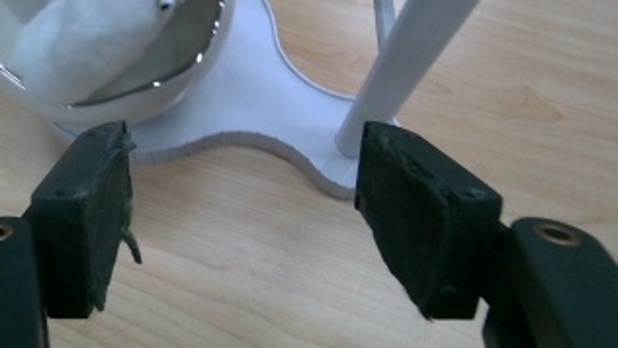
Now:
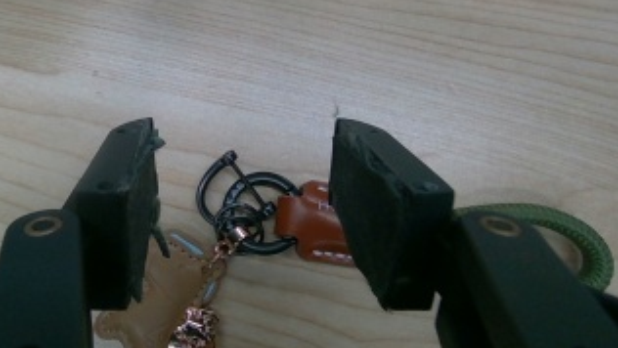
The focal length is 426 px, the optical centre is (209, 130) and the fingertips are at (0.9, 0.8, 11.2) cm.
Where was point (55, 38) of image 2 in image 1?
[226, 243]
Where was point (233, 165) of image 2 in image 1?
out of view
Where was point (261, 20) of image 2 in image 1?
[371, 250]
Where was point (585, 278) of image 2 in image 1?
out of view
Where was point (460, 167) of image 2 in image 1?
out of view
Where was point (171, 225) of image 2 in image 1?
out of view
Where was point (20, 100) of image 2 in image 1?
[197, 286]
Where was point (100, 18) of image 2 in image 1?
[259, 233]
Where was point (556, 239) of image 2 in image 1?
out of view
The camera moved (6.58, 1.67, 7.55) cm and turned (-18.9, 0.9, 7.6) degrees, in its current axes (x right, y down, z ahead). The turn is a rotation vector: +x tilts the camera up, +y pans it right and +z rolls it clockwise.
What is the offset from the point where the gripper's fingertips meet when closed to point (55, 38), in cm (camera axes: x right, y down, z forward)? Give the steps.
In image 1: (226, 243)
Lens distortion: small
Corrected for the turn = (226, 243) rotated by (18.9, -0.9, -7.6) degrees = (224, 98)
Parallax in x = 224 - 55 = 169 px
Pixels from centre = 224 - 209 = 15 px
Depth = (focal length * move right - pixels from centre * move ahead) / parallax = (426 * 6.58 - 15 * 7.55) / 169 = (2803.08 - 113.25) / 169 = 2689.83 / 169 = 15.9 cm
Right of the camera = (x - centre x) * depth / focal length = (55 - 209) * 15.9 / 426 = -5.7 cm
Down from the camera = (y - centre y) * depth / focal length = (38 - 130) * 15.9 / 426 = -3.4 cm
From the fingertips = (right, down, depth) - fingertips = (-5.7, -3.4, 15.9) - (0.9, 0.8, 11.2) = (-6.6, -4.2, 4.7) cm
Between the fingers? no
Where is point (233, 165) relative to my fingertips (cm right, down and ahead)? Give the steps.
In image 1: out of view, so can't triangulate
Estimated depth ~ 14.5 cm
Right of the camera = (x - centre x) * depth / focal length = (233 - 209) * 14.5 / 426 = 0.8 cm
Down from the camera = (y - centre y) * depth / focal length = (165 - 130) * 14.5 / 426 = 1.2 cm
From the fingertips = (right, down, depth) - fingertips = (0.8, 1.2, 14.5) - (0.9, 0.8, 11.2) = (-0.1, 0.4, 3.3) cm
Between the fingers? no
